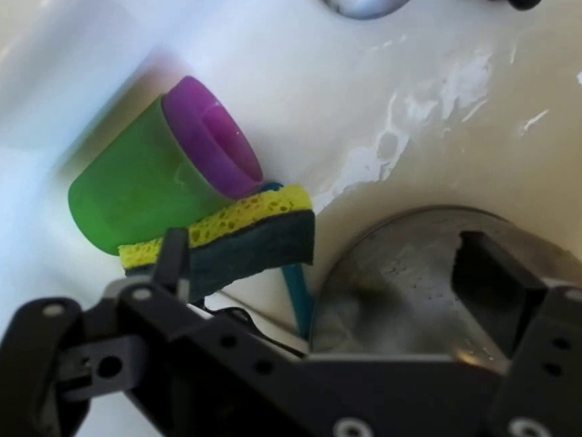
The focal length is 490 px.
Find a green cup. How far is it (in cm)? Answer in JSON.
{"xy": [144, 192], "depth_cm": 26.8}
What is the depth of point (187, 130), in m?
0.258
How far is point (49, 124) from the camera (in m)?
0.300
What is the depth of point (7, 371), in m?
0.089
